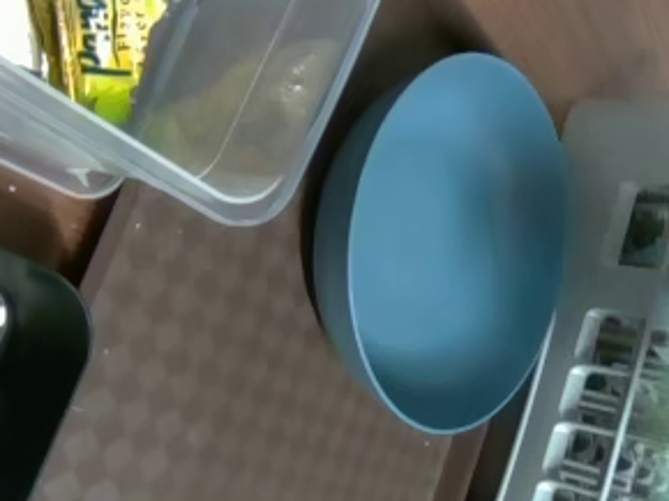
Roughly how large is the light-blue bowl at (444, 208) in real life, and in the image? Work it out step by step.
Real size ~ 19.4 cm
Edge pixels: (424, 429), (454, 59)
Size in the image = sqrt((454 - 424)**2 + (429 - 59)**2) = 371 px
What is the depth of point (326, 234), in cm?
35.3
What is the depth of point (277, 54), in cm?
25.3
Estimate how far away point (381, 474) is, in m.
0.45
